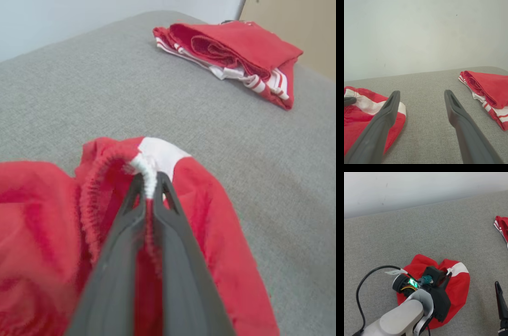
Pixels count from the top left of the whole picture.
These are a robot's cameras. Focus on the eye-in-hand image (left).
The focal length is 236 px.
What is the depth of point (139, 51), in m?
0.308
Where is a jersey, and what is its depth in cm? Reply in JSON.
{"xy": [238, 53], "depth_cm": 26.6}
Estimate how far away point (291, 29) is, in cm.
87.3
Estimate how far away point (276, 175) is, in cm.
20.7
